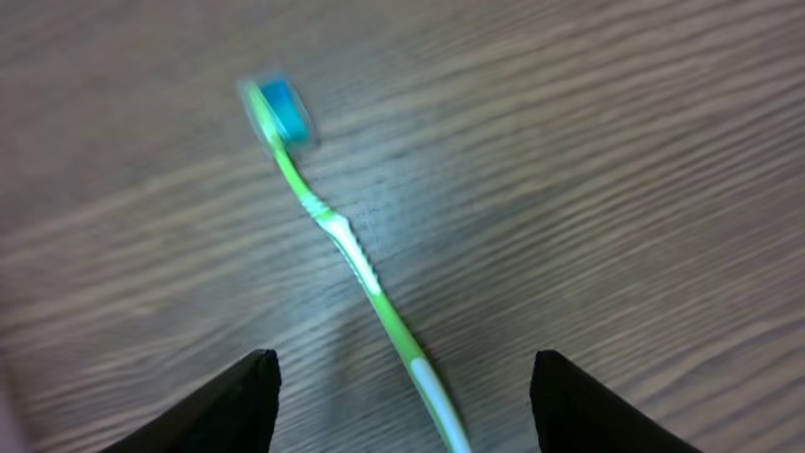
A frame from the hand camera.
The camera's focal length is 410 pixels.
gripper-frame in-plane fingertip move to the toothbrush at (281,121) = Left: 5.1 cm; up: 3.9 cm.
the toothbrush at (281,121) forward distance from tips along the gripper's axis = 10.7 cm.
